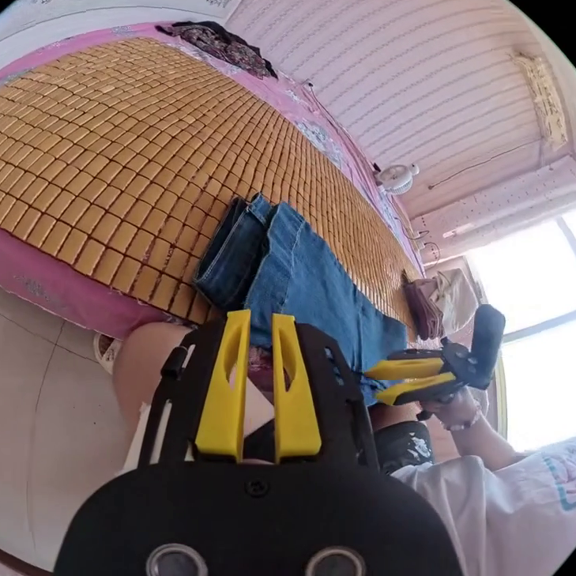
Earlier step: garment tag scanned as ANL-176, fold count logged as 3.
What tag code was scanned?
ANL-176
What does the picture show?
Yellow-tipped grippers are near folded blue jeans on a tiled mat covering a bed, in a room with pink walls and a bright window.
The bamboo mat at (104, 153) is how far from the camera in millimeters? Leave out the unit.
252
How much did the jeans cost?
The photo can't tell us what the jeans cost.
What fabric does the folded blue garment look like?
Blue denim
